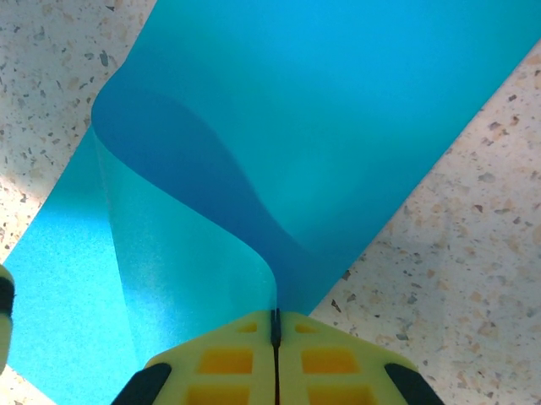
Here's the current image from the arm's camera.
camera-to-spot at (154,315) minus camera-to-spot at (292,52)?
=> About 1.0 in further away.
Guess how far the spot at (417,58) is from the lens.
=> About 3.4 in.
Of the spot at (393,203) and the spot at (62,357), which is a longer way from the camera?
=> The more distant is the spot at (62,357).
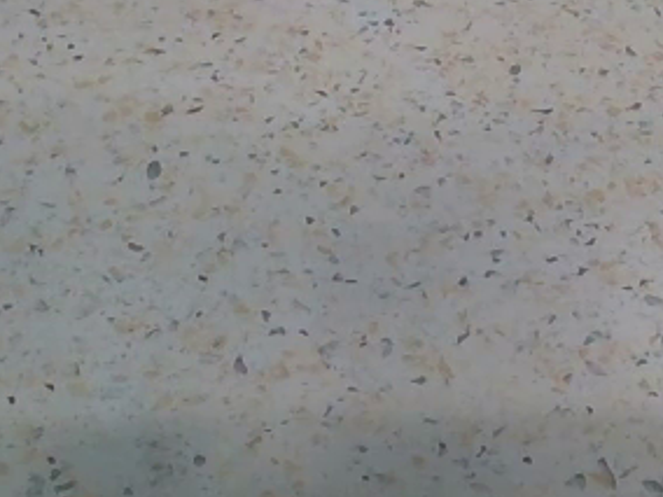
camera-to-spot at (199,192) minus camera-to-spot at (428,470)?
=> About 1.8 in further away.
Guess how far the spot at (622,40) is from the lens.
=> About 9.8 in.
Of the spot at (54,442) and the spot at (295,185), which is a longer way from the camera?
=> The more distant is the spot at (295,185).
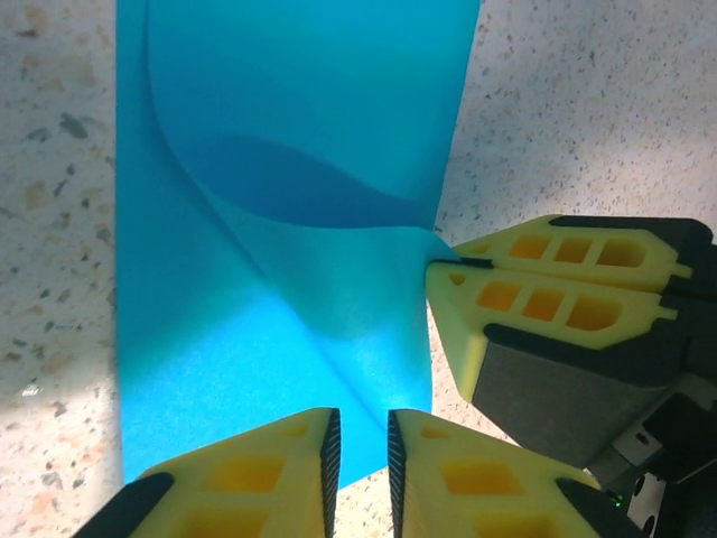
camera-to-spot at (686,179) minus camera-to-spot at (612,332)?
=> About 7.6 in further away.
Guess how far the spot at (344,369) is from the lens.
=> About 5.6 in.
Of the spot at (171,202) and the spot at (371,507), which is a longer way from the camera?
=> The more distant is the spot at (371,507).
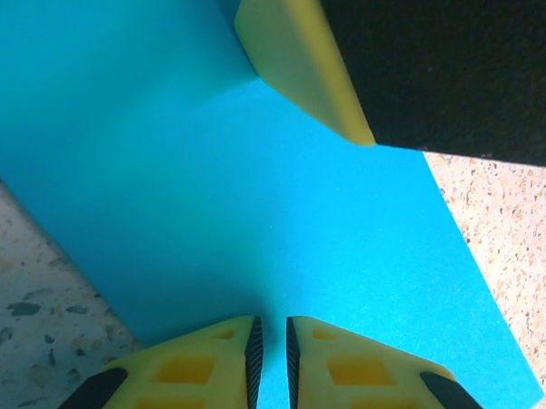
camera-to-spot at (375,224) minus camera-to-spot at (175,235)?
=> About 1.1 in further away.
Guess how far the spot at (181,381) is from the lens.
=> About 2.8 in.
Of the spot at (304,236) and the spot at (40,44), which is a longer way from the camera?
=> The more distant is the spot at (304,236).
